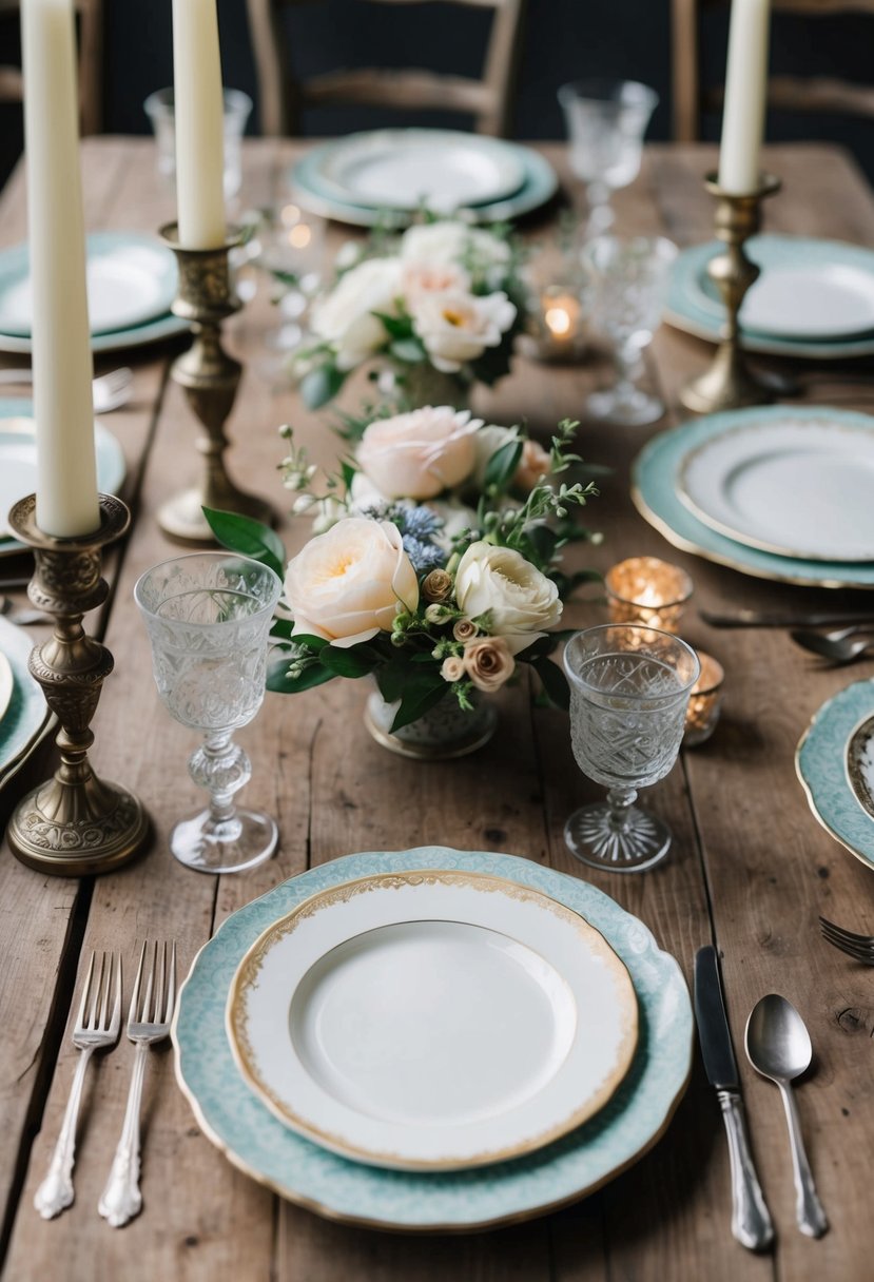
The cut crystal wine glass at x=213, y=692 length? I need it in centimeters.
The span of the cut crystal wine glass at x=213, y=692 along its longest direction is 20 cm.

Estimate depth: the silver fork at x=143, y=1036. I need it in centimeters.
From where the picture was taken, the silver fork at x=143, y=1036 is about 116 cm away.

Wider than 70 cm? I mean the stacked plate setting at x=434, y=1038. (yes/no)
No

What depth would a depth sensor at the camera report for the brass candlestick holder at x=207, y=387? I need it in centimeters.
From the viewpoint of this photo, the brass candlestick holder at x=207, y=387 is 161 cm away.

